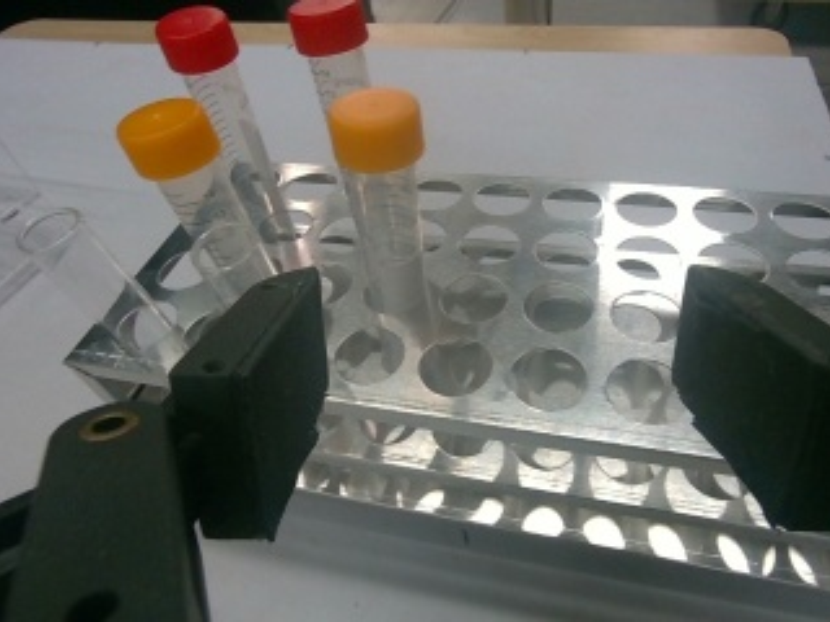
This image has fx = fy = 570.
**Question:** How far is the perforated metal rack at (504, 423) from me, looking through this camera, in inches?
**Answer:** 5.1 in.

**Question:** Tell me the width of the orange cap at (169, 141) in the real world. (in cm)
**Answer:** 1.9 cm.

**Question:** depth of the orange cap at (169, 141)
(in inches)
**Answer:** 5.0 in.

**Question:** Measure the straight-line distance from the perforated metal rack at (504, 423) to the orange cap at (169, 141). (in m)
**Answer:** 0.100 m.

